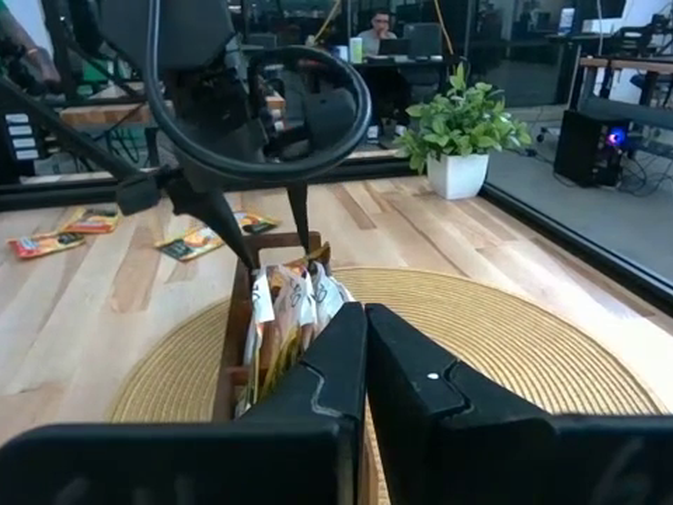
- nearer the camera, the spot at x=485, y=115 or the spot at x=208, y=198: The spot at x=208, y=198.
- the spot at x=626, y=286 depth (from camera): 437 millimetres.
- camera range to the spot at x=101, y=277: 476 millimetres.
